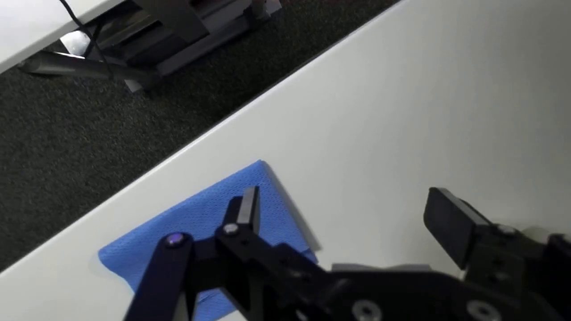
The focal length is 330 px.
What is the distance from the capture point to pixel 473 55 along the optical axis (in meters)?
0.334

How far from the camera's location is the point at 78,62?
65.8cm

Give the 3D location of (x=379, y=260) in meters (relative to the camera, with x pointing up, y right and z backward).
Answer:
(-0.112, 0.106, -0.374)

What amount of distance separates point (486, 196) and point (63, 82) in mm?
1320

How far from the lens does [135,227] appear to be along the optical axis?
33.5 cm

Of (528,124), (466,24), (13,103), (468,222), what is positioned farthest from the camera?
(13,103)

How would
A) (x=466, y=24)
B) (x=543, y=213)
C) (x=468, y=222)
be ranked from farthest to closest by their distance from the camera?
1. (x=543, y=213)
2. (x=466, y=24)
3. (x=468, y=222)

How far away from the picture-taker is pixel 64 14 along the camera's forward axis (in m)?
0.436

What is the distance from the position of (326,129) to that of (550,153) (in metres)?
0.258

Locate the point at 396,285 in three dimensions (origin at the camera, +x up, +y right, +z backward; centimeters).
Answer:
(-3.5, 3.2, -9.4)

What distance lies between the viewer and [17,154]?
46.89 inches

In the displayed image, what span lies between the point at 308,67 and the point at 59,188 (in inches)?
50.32

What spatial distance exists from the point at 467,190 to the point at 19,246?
1562 mm

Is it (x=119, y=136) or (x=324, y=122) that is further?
(x=119, y=136)

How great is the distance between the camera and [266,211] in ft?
1.102

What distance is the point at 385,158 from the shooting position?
1.143ft

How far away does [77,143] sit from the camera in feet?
3.939

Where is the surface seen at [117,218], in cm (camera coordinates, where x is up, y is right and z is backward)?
(-5.6, -17.1, -33.1)

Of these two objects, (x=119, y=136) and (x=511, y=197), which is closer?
(x=511, y=197)

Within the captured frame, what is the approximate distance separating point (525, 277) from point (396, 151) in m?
0.256

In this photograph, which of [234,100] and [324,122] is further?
[234,100]

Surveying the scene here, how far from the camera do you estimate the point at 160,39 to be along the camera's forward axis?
102.0cm

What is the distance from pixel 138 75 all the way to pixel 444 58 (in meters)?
0.902
